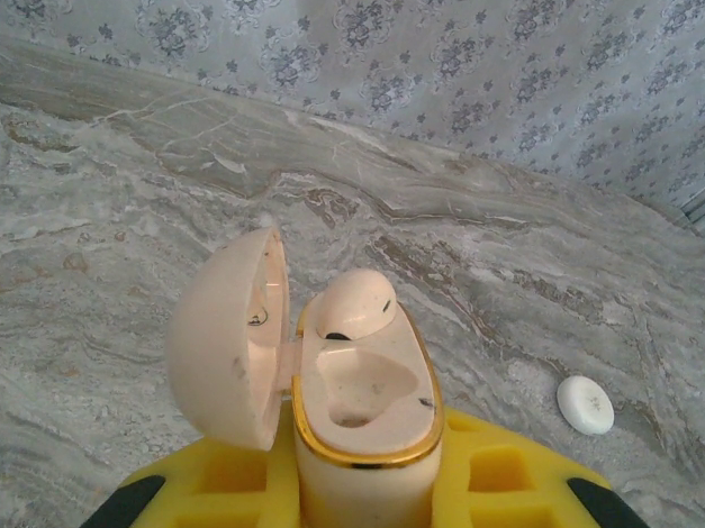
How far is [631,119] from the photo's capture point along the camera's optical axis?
59.5cm

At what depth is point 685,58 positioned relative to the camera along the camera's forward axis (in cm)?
53.7

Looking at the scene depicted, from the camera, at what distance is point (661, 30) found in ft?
1.641

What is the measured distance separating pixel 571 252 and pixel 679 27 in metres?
0.279

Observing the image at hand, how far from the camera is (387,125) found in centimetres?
52.9

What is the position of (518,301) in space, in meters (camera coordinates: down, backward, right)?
(0.037, -0.433, 0.164)

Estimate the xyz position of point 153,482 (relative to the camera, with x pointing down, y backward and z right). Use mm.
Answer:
(31, -62, -28)

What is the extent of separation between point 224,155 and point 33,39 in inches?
7.58

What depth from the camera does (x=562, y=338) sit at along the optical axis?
0.426 m

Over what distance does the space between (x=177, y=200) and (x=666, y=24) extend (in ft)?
1.830

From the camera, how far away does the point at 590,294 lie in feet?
1.613

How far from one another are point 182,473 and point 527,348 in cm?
38.4

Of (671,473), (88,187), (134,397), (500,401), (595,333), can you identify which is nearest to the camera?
(134,397)

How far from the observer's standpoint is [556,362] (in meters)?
0.402

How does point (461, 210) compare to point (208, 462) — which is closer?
point (208, 462)

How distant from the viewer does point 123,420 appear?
0.775ft

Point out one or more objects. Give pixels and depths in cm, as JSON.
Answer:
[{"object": "seated earbud", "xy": [354, 302], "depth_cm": 7.6}, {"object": "white disc", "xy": [585, 404], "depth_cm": 35.9}, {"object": "open charging case", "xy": [369, 412], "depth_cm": 6.7}]

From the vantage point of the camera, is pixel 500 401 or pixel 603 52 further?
pixel 603 52
